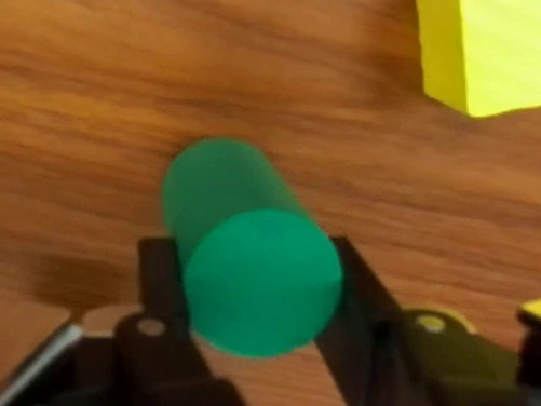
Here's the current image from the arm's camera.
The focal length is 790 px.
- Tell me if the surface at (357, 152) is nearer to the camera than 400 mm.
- yes
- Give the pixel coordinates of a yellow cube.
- (537, 35)
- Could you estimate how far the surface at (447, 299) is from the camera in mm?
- roughly 224 mm
